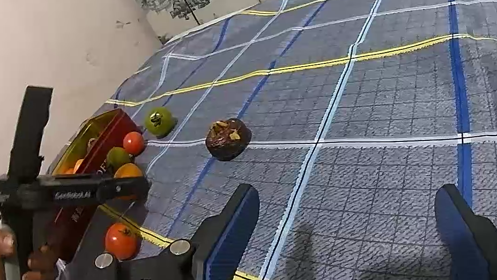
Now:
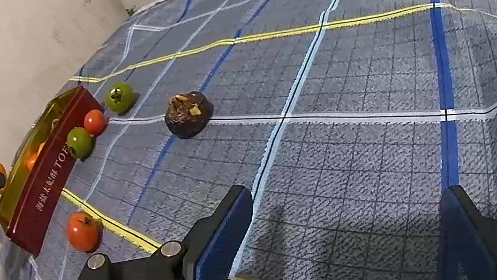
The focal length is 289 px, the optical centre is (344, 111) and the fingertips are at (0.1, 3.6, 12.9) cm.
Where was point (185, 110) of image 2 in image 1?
[225, 135]
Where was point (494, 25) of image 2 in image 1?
out of view
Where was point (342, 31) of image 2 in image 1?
[369, 63]
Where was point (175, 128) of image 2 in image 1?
[215, 151]
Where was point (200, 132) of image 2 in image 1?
[239, 155]
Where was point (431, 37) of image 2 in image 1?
[450, 67]
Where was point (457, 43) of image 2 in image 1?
[474, 72]
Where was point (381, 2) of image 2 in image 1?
[405, 34]
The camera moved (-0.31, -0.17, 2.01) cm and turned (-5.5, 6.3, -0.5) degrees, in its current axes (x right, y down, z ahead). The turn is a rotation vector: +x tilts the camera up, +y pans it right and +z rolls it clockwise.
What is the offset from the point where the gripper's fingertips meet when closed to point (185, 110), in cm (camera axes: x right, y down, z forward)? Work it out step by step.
In image 1: (225, 135)
Lens distortion: too large to triangulate
Depth by eye ≈ 19.6 cm
Right of the camera ≈ -12.1 cm
Down from the camera ≈ -0.1 cm
Offset = (right, down, depth) - fingertips = (-12.1, -0.1, 19.6) - (0.1, 3.6, 12.9) = (-12.2, -3.7, 6.7) cm
Between the fingers? no
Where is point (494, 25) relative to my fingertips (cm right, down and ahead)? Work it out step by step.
In image 1: out of view, so can't triangulate
Depth by eye ≈ 17.9 cm
Right of the camera ≈ 10.7 cm
Down from the camera ≈ -6.1 cm
Offset = (right, down, depth) - fingertips = (10.7, -6.1, 17.9) - (0.1, 3.6, 12.9) = (10.6, -9.7, 5.0) cm
Between the fingers? no
